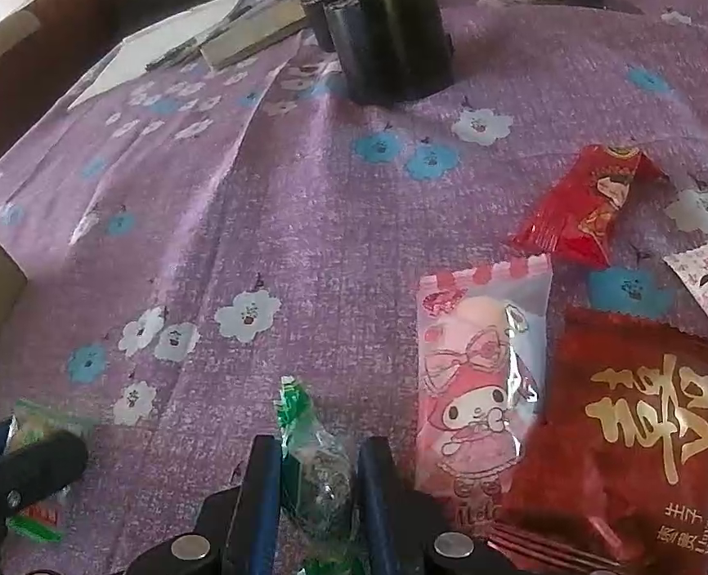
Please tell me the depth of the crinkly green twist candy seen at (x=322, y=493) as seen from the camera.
Roughly 10.1 centimeters.

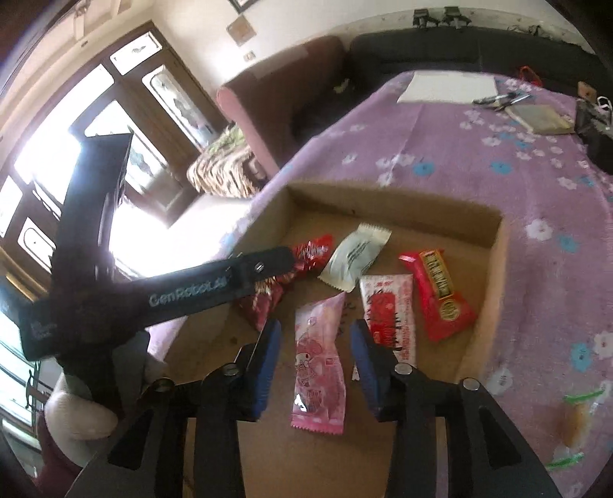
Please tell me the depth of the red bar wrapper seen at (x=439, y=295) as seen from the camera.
Roughly 12.9 centimeters.

